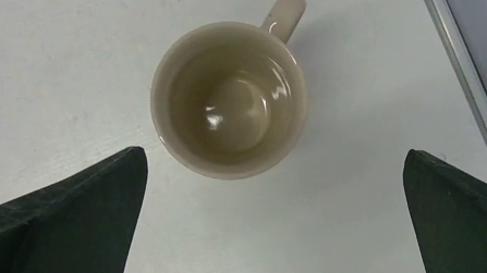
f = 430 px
Question: Gripper needs to go left or right to reach the cream mug?
Answer: left

Question: What's the approach-axis offset to the cream mug from the fingertips (inches)? Number only.
Answer: 6.6

